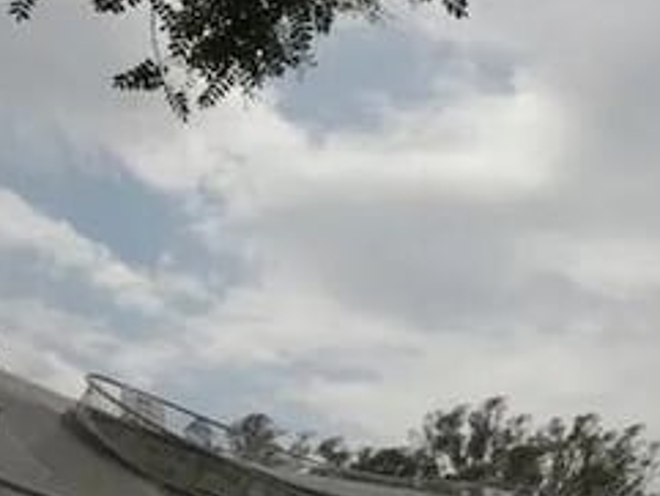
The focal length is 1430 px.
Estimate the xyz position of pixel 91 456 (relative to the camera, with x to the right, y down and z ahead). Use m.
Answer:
(-3.50, 3.07, 21.67)

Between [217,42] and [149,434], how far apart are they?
1846 cm

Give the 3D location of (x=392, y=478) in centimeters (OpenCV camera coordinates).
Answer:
(136, 484, 3044)

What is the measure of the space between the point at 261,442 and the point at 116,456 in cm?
378

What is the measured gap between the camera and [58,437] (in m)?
21.5

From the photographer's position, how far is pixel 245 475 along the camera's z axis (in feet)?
76.6

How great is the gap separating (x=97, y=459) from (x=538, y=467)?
92.2 ft

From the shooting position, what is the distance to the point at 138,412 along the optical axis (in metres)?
23.1

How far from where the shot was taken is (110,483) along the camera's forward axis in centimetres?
2054

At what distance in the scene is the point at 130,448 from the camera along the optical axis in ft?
74.1

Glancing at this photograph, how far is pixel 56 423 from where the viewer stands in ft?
72.9

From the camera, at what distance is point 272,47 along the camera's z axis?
16.1 feet

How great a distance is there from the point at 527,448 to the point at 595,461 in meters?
2.30

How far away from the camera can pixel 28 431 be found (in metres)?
20.6

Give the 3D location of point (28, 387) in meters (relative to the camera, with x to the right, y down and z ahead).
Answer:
(-4.83, 2.23, 23.60)

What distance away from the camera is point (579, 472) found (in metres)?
47.2
